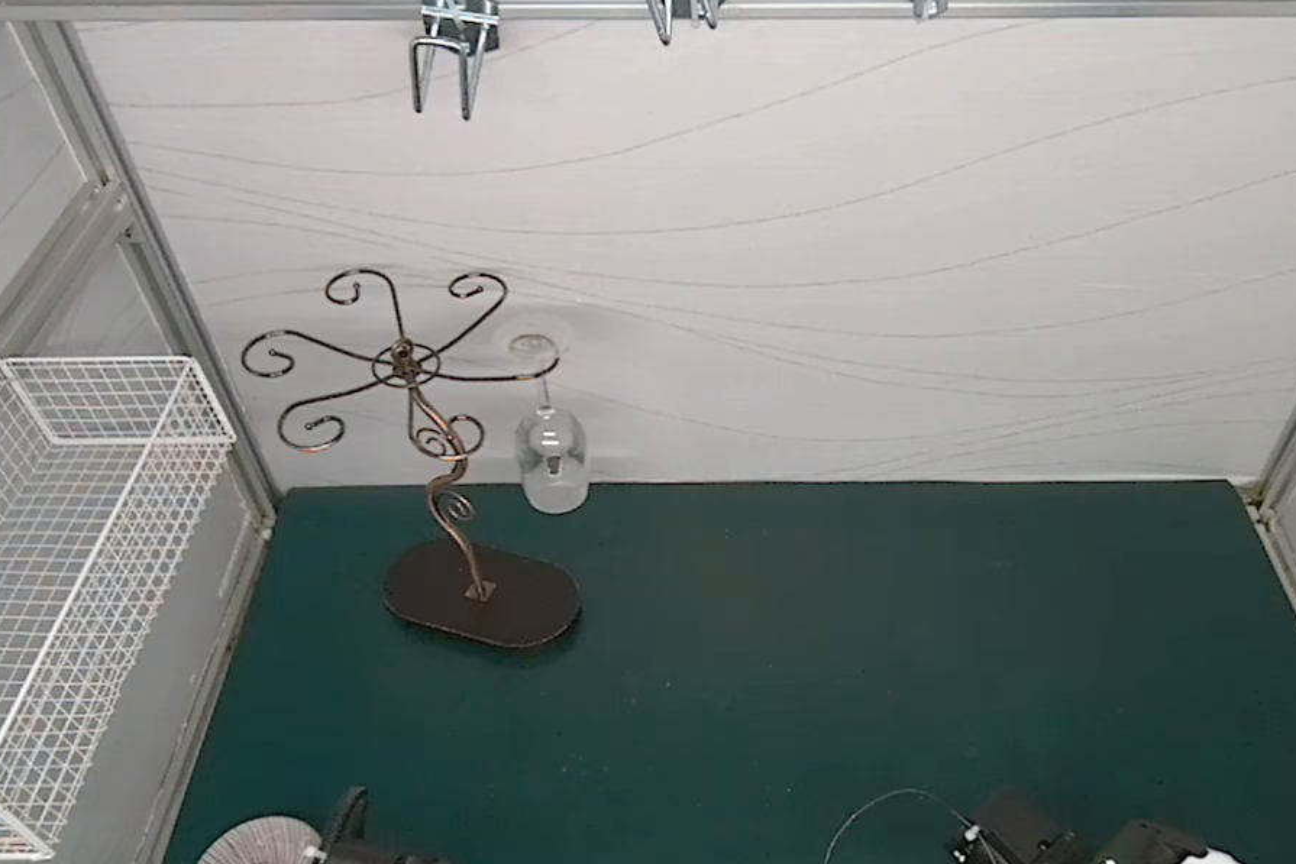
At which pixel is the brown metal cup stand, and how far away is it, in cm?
(458, 589), 111.6 cm
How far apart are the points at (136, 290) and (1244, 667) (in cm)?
116.5
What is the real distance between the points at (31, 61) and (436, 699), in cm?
64.5
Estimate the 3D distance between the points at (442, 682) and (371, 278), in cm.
40.8
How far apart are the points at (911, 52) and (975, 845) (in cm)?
64.0
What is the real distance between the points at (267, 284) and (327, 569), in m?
0.301
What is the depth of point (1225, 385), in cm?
116.5
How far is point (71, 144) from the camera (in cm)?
91.0
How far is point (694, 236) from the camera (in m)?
1.001
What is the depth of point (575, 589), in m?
1.131
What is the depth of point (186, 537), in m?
0.756
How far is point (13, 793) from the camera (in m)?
0.575
